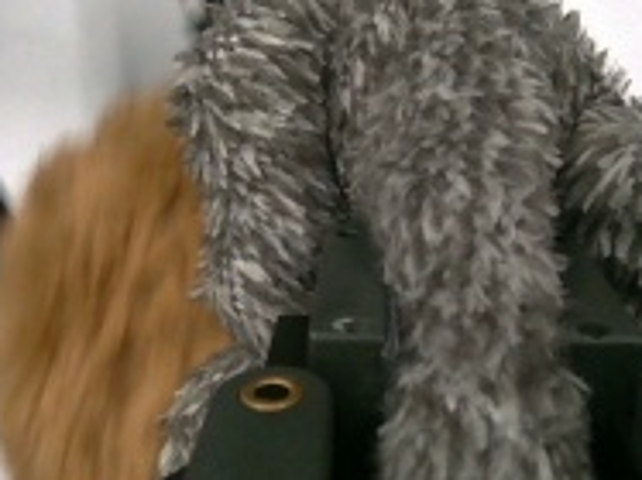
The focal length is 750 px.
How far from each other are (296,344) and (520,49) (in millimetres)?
48

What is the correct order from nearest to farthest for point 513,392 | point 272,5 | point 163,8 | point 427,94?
point 513,392
point 427,94
point 272,5
point 163,8

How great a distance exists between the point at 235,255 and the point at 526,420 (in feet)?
0.158

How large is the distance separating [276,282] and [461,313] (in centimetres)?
3.1

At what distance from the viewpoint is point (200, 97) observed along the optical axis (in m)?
0.118

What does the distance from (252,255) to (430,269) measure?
1.18 inches

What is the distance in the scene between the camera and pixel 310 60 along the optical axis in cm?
11.7

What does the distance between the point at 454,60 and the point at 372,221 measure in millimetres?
24

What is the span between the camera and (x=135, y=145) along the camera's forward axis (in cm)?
15.4

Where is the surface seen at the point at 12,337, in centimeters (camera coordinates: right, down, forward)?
(-5.9, 1.9, 14.8)

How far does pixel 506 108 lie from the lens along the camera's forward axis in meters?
0.089

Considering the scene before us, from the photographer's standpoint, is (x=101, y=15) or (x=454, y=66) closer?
(x=454, y=66)

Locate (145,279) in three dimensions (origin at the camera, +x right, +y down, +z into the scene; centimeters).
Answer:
(-3.3, 0.7, 14.6)

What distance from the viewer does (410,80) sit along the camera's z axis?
96 millimetres

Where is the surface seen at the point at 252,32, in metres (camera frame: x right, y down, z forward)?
(-0.011, -0.033, 0.120)

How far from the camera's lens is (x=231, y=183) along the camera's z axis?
0.107 meters

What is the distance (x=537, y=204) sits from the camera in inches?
3.25

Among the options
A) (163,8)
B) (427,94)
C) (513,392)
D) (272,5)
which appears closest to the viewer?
(513,392)

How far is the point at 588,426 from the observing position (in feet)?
0.241

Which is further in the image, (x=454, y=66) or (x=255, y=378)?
(x=454, y=66)

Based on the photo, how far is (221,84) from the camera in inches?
4.55

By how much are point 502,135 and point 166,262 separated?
78 mm

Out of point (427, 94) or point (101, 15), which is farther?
point (101, 15)
